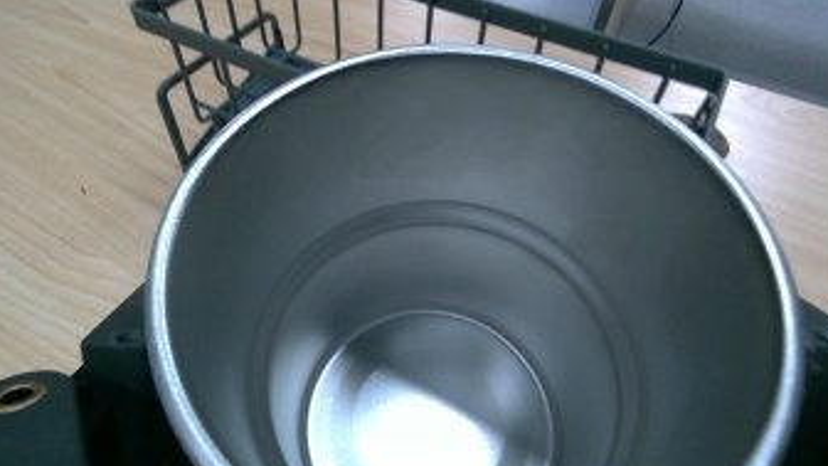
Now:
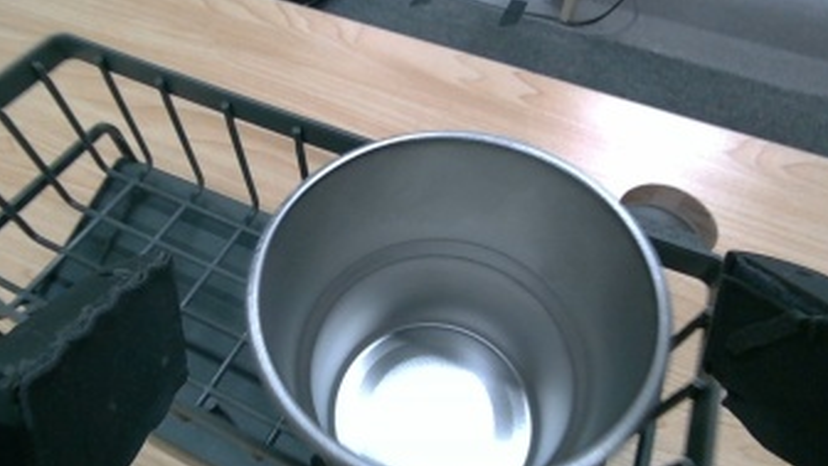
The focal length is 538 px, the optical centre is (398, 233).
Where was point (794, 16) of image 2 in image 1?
[826, 65]
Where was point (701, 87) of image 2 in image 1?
hidden
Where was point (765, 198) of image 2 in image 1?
[770, 129]
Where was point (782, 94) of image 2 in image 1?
hidden
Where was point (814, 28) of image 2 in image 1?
out of view
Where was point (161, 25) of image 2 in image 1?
out of view
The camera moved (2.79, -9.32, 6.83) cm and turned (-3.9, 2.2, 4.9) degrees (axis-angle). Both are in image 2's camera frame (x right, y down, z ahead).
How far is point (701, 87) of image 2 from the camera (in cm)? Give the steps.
In image 1: hidden, so can't triangulate
Depth ≈ 142.2 cm
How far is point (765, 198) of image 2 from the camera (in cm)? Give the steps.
In image 1: (770, 129)
Lens distortion: small
Corrected for the turn = (770, 129) rotated by (3.9, -2.2, -4.9) degrees = (735, 63)
Disparity in y = 63 - 198 = -135 px
Pixels from centre = 63 - 233 = -170 px
Depth = (focal length × move down - pixels from centre × move ahead) / disparity = (538 × (-9.32) - (-170) × 6.83) / (-135) = (-5014.16 - (-1161.1)) / (-135) = -3853.06 / (-135) = 28.5 cm
